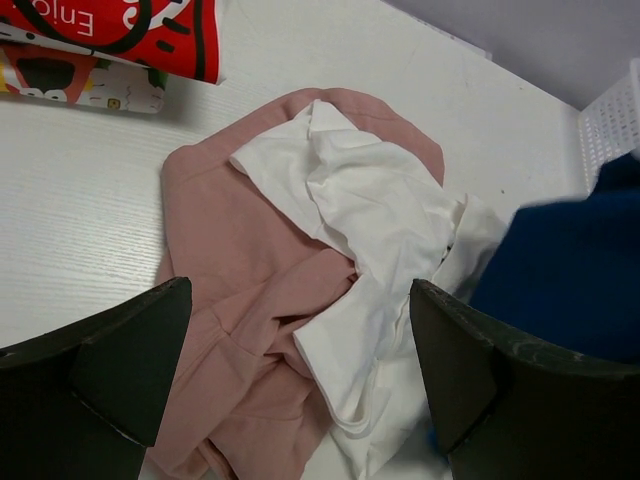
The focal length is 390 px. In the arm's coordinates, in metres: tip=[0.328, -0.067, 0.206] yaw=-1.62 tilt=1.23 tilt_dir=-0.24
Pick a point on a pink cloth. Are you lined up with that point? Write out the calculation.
Pink cloth: at (247, 417)
Spot straight below the gripper: (196, 323)
Offset right in the picture ≈ 0.035 m
Offset up in the picture ≈ -0.063 m
Picture right, in the arm's axes = (cos(yaw), sin(yaw)) = (cos(-1.62), sin(-1.62)) = (-0.049, -0.999)
Picture up, in the arm's axes = (-sin(yaw), cos(yaw)) = (0.999, -0.049)
Move = offset right × picture right + offset up × picture up = 0.035 × (-0.049, -0.999) + (-0.063) × (0.999, -0.049) = (-0.065, -0.032) m
Target = tip + move = (0.328, -0.067) + (-0.065, -0.032) = (0.263, -0.099) m
Distance to move = √((-0.065)² + (-0.032)²) = 0.072 m
Lined up (within 0.02 m)? 0.072 ≥ 0.02, so no
